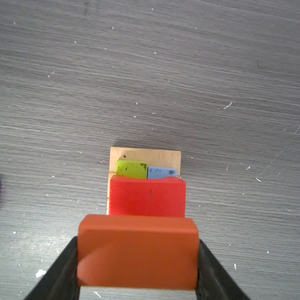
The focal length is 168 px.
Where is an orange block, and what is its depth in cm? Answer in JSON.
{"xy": [137, 251], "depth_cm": 8.2}
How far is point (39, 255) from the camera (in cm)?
18.3
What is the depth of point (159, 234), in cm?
8.2
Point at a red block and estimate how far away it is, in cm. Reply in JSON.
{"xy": [147, 199], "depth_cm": 12.7}
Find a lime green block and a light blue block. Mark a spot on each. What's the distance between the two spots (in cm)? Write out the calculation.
Lime green block: pixel (131, 169), depth ≈ 15.8 cm
Light blue block: pixel (162, 172), depth ≈ 16.0 cm
Gap in the image plane ≈ 3.0 cm
Depth gap = 16.0 − 15.8 = 0.2 cm
Distance = √(gap in the image plane² + depth gap²) = √(3.0² + 0.2²) = 3.0 cm
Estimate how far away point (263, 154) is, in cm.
19.6
